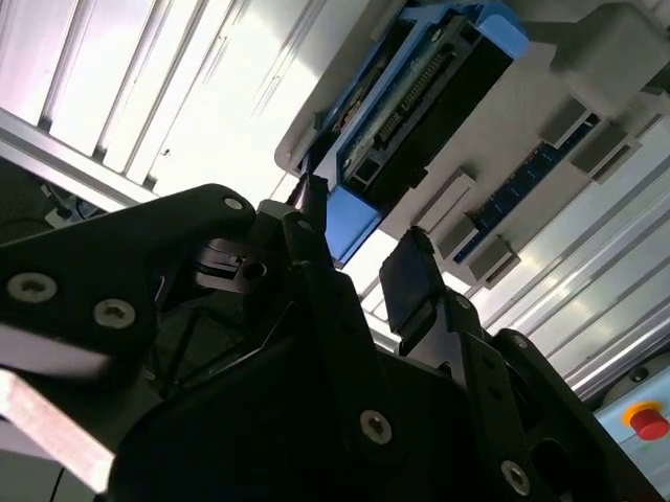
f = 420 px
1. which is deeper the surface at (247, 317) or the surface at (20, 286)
I think the surface at (247, 317).
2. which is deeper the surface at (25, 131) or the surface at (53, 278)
I think the surface at (25, 131).
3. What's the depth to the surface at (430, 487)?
It's about 65 mm away.
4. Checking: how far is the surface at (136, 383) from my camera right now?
66 mm from the camera.
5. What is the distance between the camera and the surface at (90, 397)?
61 mm.
